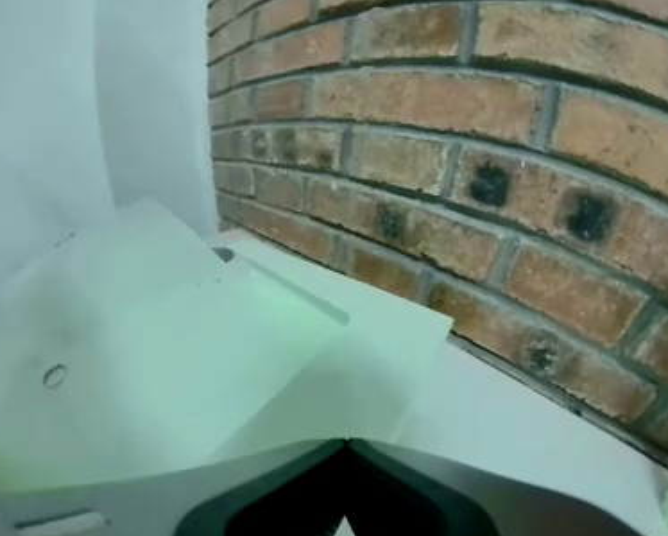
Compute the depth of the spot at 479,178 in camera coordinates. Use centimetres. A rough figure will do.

20cm

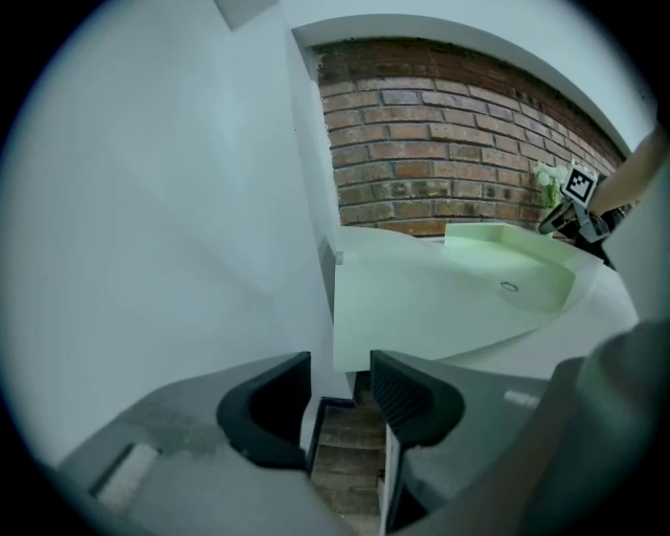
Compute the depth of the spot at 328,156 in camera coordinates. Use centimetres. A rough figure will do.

40cm

